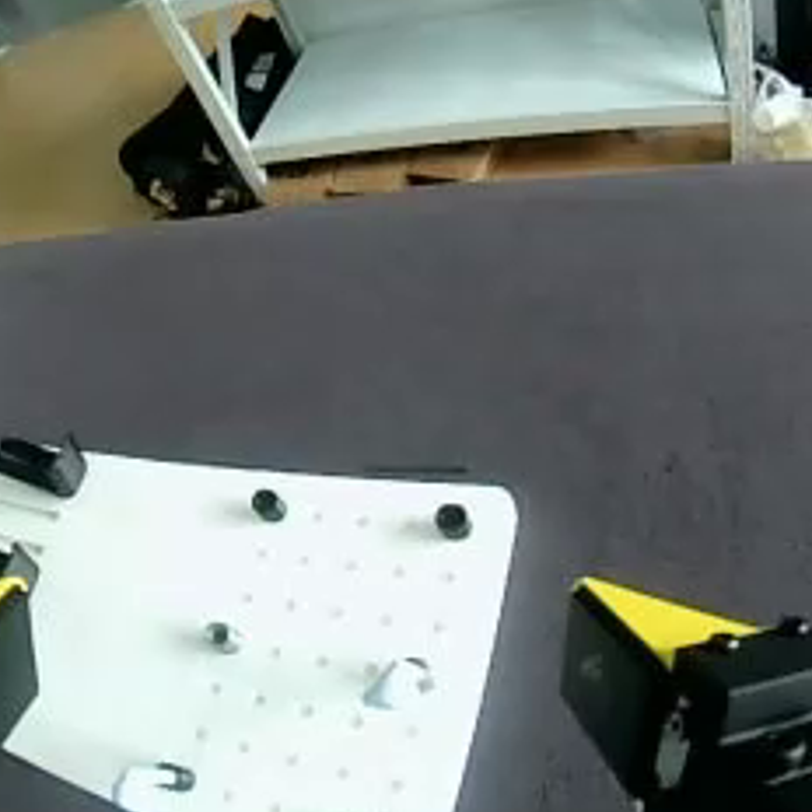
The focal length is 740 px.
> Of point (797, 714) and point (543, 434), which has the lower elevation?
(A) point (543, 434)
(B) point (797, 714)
A
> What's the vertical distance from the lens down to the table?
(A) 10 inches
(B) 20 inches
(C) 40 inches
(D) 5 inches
A
